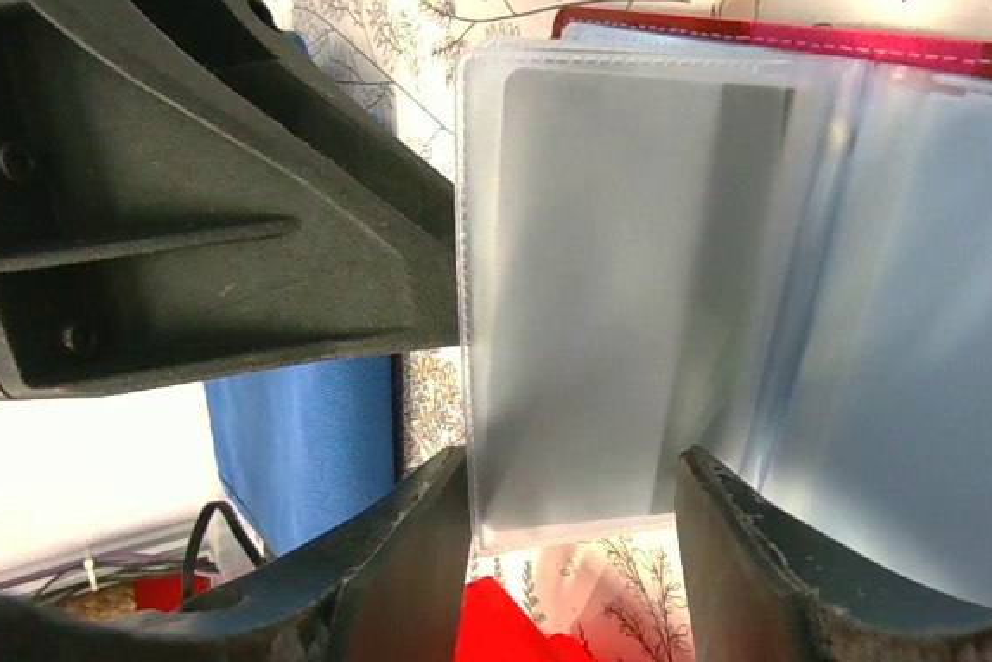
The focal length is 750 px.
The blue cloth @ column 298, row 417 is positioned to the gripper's left.
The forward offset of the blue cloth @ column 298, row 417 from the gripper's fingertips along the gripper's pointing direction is 4 inches.
